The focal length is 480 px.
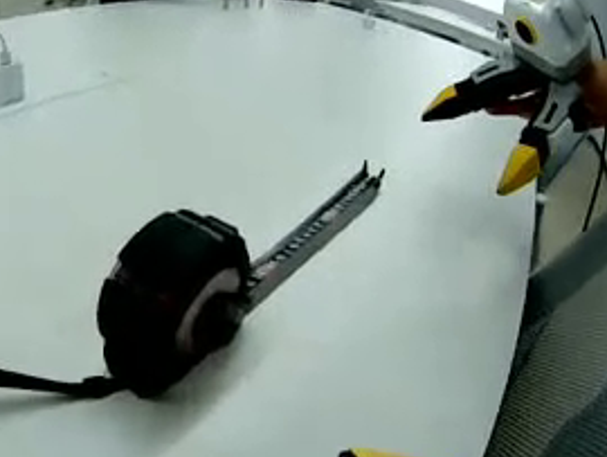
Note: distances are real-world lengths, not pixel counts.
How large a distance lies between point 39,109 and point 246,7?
109.9 centimetres

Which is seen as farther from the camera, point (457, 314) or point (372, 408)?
point (457, 314)

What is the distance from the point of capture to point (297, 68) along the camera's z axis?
33.25 inches

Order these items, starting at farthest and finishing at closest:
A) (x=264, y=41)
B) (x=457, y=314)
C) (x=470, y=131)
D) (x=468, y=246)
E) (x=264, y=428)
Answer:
(x=264, y=41) > (x=470, y=131) > (x=468, y=246) > (x=457, y=314) > (x=264, y=428)

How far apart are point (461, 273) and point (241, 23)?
0.99 meters

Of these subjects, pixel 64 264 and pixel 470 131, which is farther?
pixel 470 131

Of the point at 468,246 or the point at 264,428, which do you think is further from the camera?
the point at 468,246

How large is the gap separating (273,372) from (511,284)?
260 millimetres

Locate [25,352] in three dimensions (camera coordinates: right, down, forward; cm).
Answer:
(-15.1, 7.1, 22.5)

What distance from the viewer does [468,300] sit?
376 mm

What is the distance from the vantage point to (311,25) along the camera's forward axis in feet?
4.38

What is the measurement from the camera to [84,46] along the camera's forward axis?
76.5 cm

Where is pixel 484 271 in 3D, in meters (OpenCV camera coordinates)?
(0.172, 0.037, 0.419)

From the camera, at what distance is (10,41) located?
0.75 metres

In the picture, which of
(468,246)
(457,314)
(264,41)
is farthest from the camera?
(264,41)

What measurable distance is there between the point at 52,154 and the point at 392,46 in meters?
1.15

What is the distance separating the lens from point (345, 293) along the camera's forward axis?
1.130ft

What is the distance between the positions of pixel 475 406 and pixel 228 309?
0.18 meters

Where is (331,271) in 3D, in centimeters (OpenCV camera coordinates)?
(2.2, 3.2, 36.2)

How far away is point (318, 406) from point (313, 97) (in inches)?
21.34

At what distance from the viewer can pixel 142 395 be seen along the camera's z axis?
0.738 feet

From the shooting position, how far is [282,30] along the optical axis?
117.6 cm

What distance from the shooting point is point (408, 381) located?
11.40 inches
